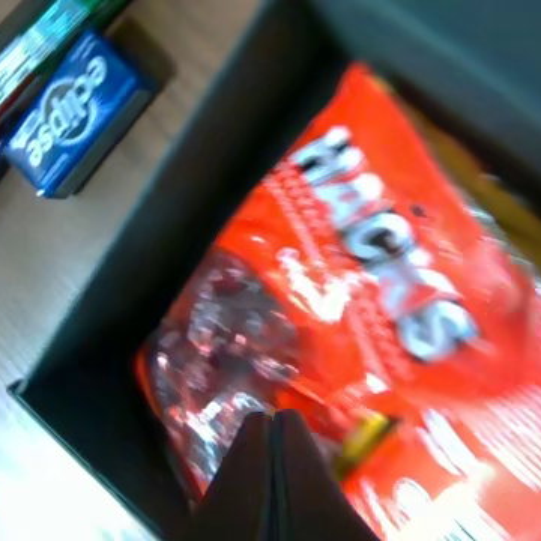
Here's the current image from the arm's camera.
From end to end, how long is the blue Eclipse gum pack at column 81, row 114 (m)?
0.075

